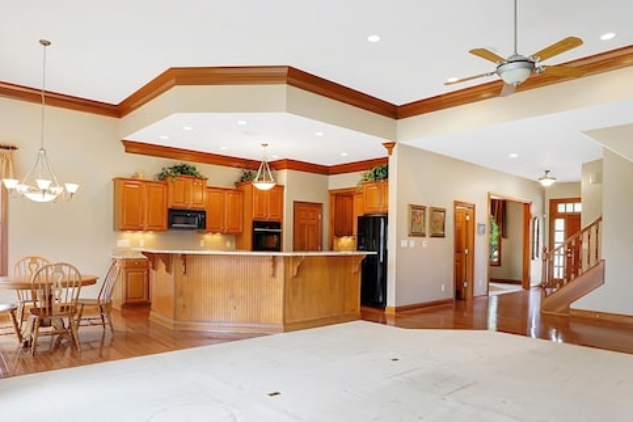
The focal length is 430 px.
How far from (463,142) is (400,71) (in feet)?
6.94

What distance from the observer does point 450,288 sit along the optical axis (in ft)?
27.1

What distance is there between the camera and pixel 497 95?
5894 mm

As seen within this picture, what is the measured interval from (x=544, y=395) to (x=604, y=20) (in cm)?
350

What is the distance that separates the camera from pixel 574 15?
4.02m

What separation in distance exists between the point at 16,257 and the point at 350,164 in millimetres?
6225

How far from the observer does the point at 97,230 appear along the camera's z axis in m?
7.01

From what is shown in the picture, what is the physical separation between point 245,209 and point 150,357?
5054 millimetres

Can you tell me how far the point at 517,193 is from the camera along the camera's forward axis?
10435 mm

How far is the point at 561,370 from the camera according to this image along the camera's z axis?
3.69 m

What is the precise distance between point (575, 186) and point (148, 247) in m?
10.4

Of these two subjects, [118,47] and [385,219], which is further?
[385,219]

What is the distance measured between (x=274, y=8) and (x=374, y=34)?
3.54ft

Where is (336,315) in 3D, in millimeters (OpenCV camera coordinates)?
(284, 1504, 6063)

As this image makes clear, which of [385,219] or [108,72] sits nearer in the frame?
[108,72]

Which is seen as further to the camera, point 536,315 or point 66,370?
point 536,315

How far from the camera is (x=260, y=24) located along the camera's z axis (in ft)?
14.2

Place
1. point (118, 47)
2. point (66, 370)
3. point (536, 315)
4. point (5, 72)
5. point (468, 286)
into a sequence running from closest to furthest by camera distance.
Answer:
point (66, 370), point (118, 47), point (5, 72), point (536, 315), point (468, 286)

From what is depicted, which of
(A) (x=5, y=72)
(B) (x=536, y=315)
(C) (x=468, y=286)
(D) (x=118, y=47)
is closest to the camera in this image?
(D) (x=118, y=47)

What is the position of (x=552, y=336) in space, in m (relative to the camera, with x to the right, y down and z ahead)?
(3.03, 1.61, 5.40)

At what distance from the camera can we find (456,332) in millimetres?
5267

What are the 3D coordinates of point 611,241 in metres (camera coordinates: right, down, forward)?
(4.54, 0.48, 6.55)

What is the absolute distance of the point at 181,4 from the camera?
3.99 metres
